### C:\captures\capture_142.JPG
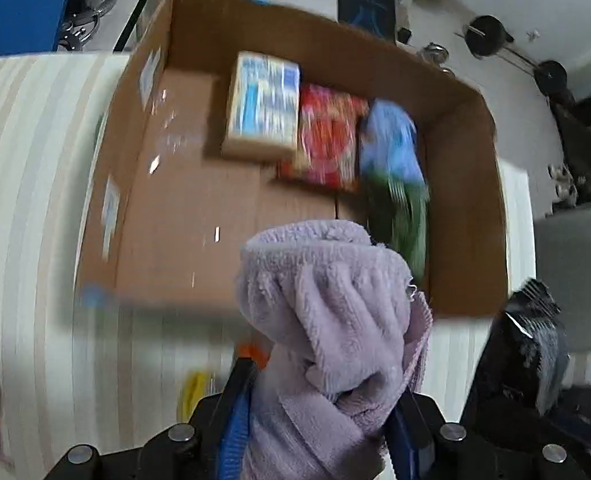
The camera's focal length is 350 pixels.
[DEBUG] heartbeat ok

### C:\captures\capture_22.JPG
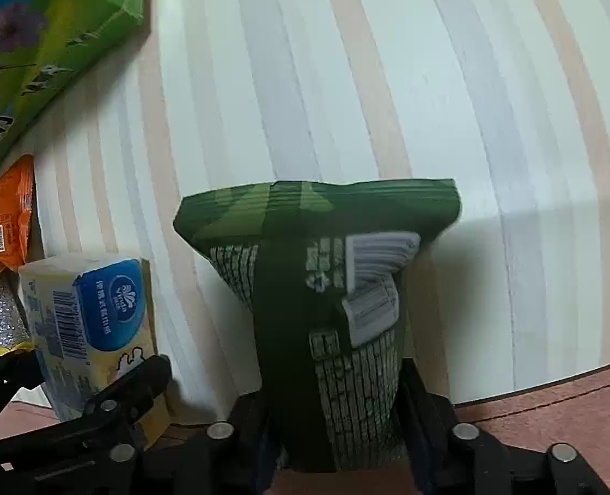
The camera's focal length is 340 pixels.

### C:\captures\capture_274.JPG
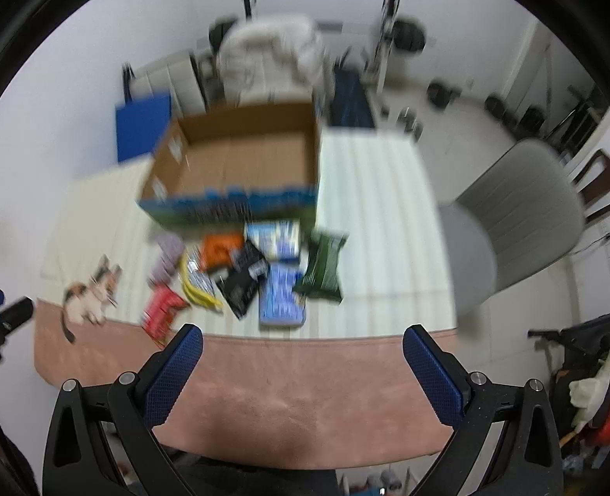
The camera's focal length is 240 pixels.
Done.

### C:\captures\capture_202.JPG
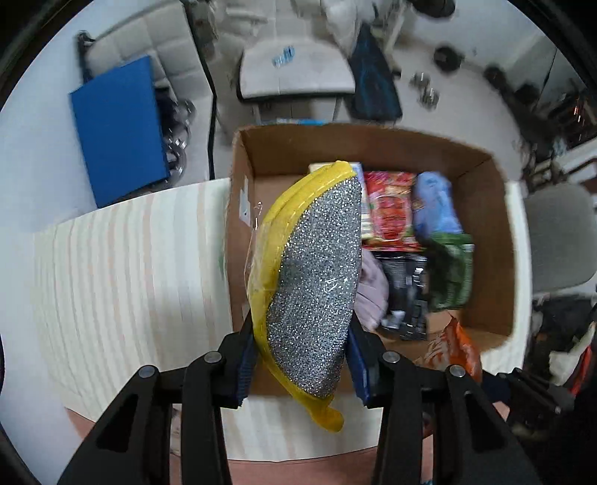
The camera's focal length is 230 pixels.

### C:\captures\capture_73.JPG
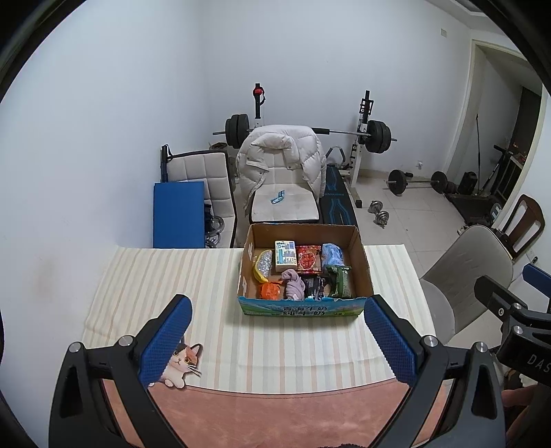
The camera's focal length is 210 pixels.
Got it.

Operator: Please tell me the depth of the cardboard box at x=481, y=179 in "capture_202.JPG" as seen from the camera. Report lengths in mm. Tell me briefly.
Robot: About 236 mm from the camera.
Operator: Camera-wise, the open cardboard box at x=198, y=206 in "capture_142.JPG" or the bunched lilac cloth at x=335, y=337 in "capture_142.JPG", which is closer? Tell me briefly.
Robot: The bunched lilac cloth is nearer the lens.
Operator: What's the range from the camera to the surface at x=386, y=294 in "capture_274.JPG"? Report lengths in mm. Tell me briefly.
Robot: 382 mm, roughly.
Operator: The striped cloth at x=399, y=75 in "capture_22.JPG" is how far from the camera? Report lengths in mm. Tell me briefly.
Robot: Depth: 115 mm.
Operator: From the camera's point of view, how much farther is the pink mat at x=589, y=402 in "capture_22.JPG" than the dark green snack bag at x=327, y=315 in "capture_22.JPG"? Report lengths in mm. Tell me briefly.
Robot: Roughly 36 mm.
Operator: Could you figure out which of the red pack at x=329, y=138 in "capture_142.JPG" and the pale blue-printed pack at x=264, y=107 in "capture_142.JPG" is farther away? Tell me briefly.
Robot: The red pack is the more distant one.
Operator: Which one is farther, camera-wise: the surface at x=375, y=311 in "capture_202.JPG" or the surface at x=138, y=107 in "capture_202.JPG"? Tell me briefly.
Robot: The surface at x=138, y=107 in "capture_202.JPG" is deeper.
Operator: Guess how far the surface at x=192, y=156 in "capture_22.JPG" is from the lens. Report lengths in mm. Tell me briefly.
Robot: Maybe 142 mm.
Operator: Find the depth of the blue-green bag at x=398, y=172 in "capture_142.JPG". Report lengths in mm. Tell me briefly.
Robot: 332 mm.
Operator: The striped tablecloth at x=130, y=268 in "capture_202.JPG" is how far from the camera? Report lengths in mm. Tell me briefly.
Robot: Looks like 278 mm.
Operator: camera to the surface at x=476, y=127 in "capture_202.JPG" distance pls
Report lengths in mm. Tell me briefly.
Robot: Close to 1124 mm.
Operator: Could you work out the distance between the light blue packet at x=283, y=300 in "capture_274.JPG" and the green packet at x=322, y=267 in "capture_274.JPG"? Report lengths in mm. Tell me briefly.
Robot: Roughly 77 mm in a straight line.
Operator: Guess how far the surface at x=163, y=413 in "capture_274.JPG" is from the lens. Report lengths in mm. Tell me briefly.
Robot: Approximately 67 mm.
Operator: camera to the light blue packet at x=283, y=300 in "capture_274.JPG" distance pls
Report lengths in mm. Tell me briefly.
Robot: 355 mm, roughly.
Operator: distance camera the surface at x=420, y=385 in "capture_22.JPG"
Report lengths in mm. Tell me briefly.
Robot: Around 89 mm.
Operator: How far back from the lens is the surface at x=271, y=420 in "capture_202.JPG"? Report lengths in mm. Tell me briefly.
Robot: Its depth is about 273 mm.
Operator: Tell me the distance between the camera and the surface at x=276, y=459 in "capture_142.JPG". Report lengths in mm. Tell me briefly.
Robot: Depth: 85 mm.
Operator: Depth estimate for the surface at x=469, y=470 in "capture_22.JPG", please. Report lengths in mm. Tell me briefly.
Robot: About 54 mm from the camera.
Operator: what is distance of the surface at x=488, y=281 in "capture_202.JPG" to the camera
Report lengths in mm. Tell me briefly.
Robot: I'd say 243 mm.
